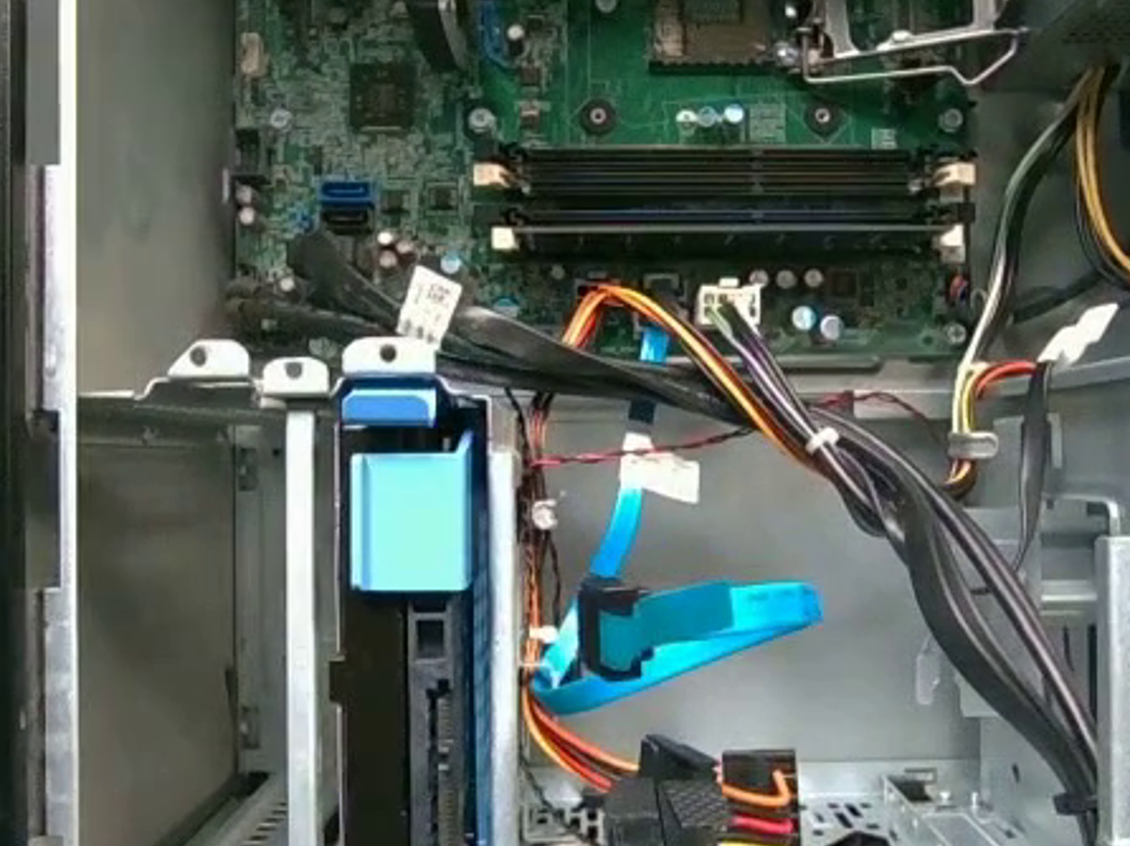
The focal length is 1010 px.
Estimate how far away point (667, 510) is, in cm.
34.9
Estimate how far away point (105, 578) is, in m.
0.245
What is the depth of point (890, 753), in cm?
34.9
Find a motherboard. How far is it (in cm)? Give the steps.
Pixel: (525, 59)
Edge pixels: (235, 80), (965, 92)
Apparent size = sqrt((965 - 235)**2 + (92 - 80)**2) = 730 px
Real size ~ 24.2 cm
Distance from the camera = focal length * real size / apparent size = 1010 * 24.2 / 730 = 33.5 cm
